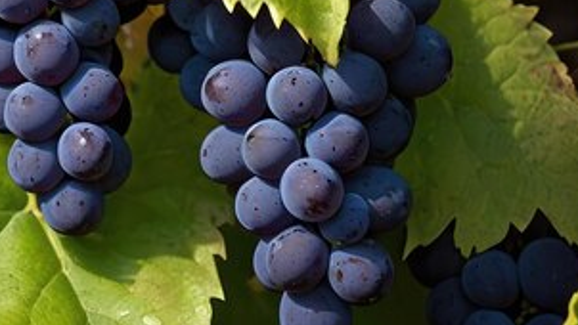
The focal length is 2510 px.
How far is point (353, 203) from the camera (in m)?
0.572
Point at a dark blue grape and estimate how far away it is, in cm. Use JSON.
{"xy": [550, 274], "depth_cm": 60.3}
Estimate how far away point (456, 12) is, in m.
0.619
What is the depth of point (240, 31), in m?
0.584
